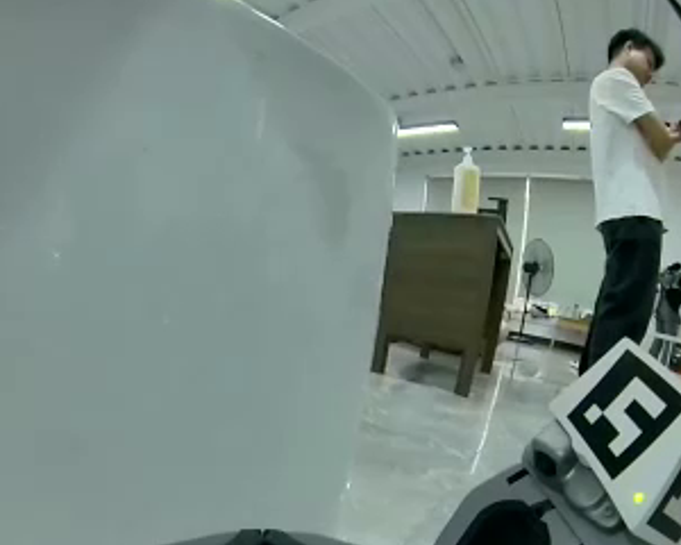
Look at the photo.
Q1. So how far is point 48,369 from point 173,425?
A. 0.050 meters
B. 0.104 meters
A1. B

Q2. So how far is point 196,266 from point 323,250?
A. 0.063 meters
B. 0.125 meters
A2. B

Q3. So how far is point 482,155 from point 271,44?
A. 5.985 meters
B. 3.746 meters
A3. A

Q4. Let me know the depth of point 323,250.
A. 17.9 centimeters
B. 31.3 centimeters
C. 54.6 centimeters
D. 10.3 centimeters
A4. B

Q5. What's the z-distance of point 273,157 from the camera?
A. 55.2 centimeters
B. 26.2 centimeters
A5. B

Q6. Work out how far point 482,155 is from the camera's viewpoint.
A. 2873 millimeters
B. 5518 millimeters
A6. B

